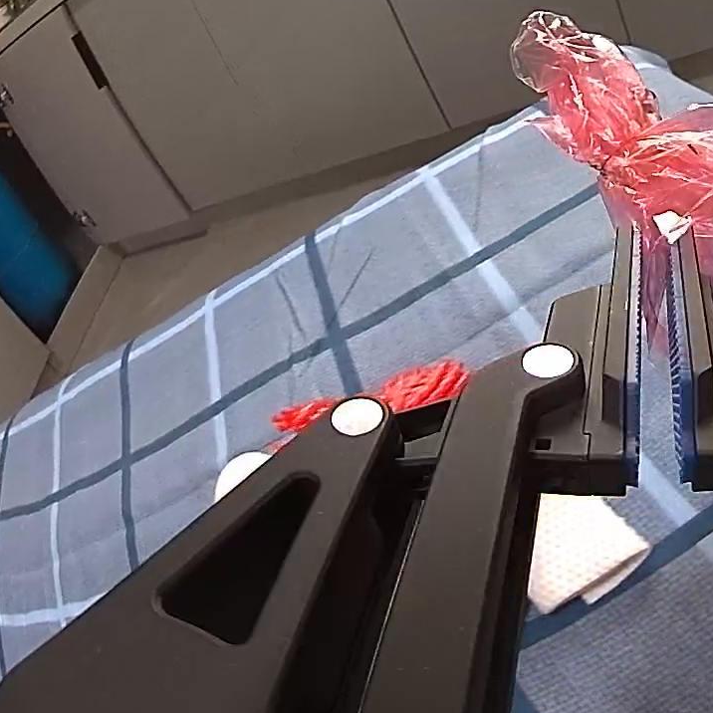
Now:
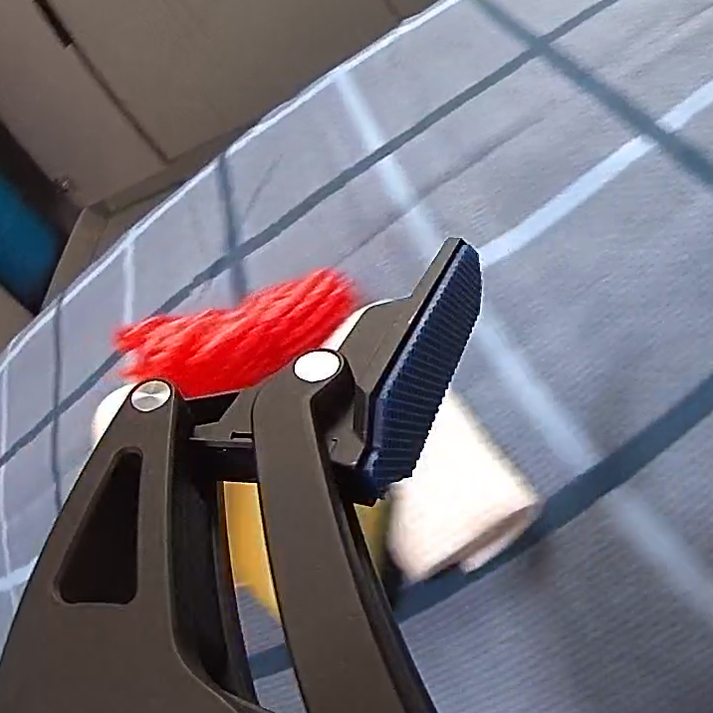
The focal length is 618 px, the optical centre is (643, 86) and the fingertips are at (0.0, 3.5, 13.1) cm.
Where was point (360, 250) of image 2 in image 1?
[470, 342]
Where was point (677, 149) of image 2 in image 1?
out of view
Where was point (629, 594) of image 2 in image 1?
out of view
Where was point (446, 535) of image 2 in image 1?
[571, 576]
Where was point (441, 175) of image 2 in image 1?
[543, 282]
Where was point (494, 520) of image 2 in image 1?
[612, 563]
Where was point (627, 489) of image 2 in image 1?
out of view
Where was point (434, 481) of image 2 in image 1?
[562, 532]
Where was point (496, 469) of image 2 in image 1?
[615, 521]
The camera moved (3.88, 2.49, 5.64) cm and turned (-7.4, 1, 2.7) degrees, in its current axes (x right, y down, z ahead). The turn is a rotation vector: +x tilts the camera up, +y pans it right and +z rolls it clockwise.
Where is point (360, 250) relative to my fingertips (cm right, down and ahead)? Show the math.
Same point in image 1: (470, 342)
Lens distortion: too large to triangulate
Estimated depth ≈ 25.7 cm
Right of the camera ≈ -13.1 cm
Down from the camera ≈ 7.6 cm
Offset = (right, down, depth) - fingertips = (-13.1, 7.6, 25.7) - (0.0, 3.5, 13.1) = (-13.1, 4.1, 12.6) cm
Is that point where the fingertips would close? no
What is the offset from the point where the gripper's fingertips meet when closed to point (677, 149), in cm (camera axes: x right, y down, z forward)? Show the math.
Same point in image 1: out of view, so can't triangulate
Estimated depth ≈ 25.4 cm
Right of the camera = (x - centre x) * depth / focal length = (677 - 643) * 25.4 / 618 = 1.4 cm
Down from the camera = (y - centre y) * depth / focal length = (149 - 86) * 25.4 / 618 = 2.6 cm
Offset = (right, down, depth) - fingertips = (1.4, 2.6, 25.4) - (0.0, 3.5, 13.1) = (1.4, -0.9, 12.3) cm
Is that point where the fingertips would close? no
